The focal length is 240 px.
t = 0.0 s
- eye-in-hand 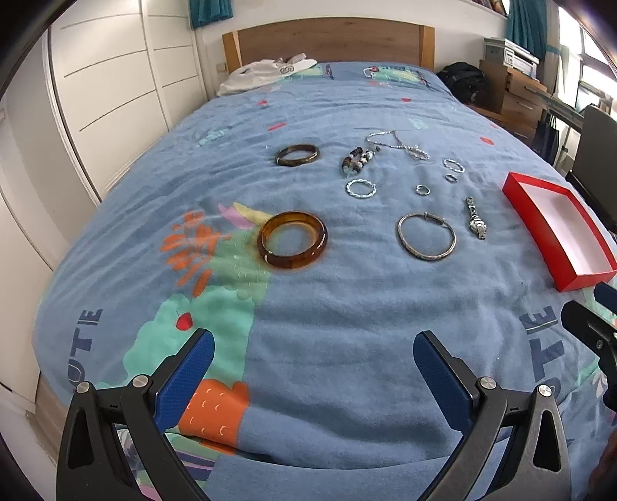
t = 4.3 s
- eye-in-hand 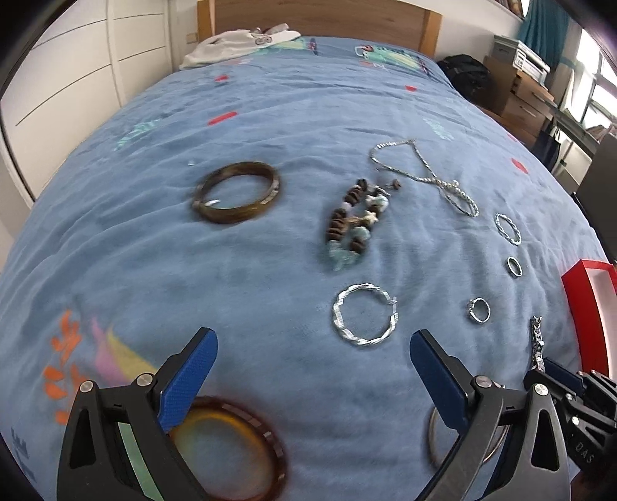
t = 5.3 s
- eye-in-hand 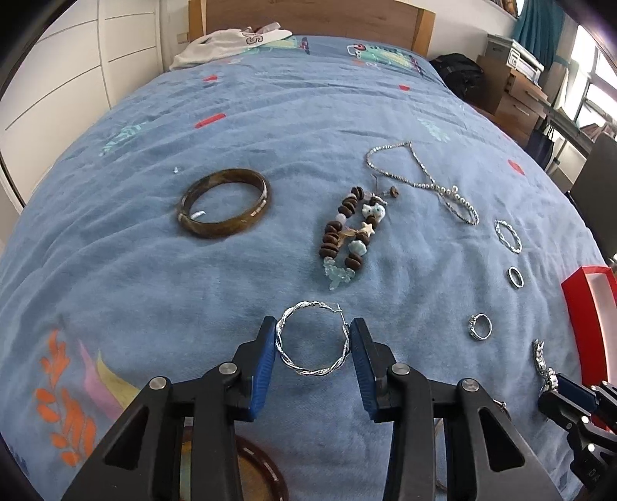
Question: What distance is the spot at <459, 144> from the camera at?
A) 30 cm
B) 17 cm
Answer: A

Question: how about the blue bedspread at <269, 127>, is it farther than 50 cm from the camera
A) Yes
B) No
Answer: B

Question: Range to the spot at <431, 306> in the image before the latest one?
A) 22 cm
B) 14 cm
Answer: B

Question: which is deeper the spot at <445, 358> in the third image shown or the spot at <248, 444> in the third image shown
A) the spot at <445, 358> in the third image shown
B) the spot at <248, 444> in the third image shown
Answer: A

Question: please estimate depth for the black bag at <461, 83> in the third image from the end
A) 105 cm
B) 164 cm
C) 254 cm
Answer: A

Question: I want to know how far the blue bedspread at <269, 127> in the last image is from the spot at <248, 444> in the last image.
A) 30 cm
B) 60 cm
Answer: A

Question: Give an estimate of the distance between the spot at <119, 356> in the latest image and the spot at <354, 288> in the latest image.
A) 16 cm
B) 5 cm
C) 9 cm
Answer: A

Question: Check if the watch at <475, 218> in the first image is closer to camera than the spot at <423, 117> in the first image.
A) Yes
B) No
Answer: A

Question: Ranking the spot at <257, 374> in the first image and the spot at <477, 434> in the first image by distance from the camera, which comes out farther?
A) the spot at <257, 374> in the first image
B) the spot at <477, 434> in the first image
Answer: A

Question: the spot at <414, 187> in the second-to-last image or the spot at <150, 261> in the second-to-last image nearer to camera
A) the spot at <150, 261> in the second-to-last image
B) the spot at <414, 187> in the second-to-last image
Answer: A

